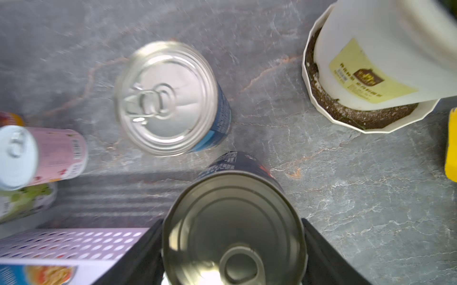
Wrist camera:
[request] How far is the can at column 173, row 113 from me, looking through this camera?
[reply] roughly 0.125 m
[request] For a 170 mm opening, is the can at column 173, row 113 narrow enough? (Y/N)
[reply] Y
